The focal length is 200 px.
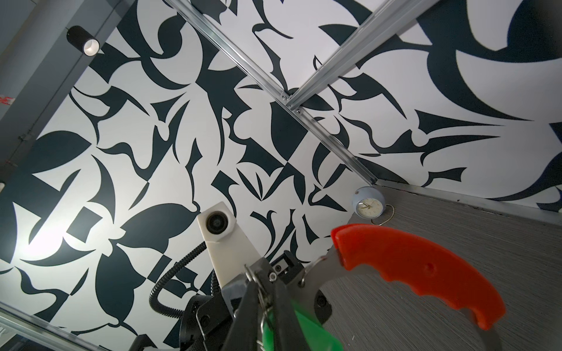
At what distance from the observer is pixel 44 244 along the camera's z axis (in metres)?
0.600

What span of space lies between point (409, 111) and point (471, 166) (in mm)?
162

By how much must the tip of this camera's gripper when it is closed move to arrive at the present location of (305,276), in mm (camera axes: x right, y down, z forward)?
(21, 1, 14)

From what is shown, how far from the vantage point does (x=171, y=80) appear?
2.015 feet

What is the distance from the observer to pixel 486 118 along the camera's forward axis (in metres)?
0.289

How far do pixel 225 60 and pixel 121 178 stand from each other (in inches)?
19.06

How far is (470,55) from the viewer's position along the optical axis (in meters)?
0.239

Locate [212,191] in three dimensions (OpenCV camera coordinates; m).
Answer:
(-0.194, 0.043, 0.676)

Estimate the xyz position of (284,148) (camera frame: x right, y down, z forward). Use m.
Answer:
(0.055, -0.100, 0.705)

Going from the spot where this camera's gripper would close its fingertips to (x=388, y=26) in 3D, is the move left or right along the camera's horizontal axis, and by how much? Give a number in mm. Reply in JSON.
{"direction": "right", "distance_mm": 146}

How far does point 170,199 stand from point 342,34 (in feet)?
2.051

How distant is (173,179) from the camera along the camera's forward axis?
0.647 m

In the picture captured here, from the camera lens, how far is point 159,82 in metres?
0.609

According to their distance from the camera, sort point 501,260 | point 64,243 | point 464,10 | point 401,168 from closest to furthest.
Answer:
point 464,10, point 501,260, point 401,168, point 64,243

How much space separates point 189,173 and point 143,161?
14.1 centimetres

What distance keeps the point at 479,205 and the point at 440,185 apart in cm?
8.5

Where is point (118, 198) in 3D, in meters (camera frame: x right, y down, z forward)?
(-0.475, 0.061, 0.623)

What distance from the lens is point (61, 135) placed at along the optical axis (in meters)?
0.574

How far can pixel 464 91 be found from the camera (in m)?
0.278

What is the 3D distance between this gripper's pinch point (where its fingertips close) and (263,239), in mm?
658

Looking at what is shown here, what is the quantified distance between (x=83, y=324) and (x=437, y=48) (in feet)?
3.634

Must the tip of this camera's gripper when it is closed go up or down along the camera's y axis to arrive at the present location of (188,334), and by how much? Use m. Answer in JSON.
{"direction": "down", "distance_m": 0.110}

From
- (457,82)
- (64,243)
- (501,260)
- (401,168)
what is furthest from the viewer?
(64,243)

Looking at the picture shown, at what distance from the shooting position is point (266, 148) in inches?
27.32

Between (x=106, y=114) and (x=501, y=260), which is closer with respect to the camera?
(x=501, y=260)

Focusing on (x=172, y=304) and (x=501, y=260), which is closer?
(x=501, y=260)

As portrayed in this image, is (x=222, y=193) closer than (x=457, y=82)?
No
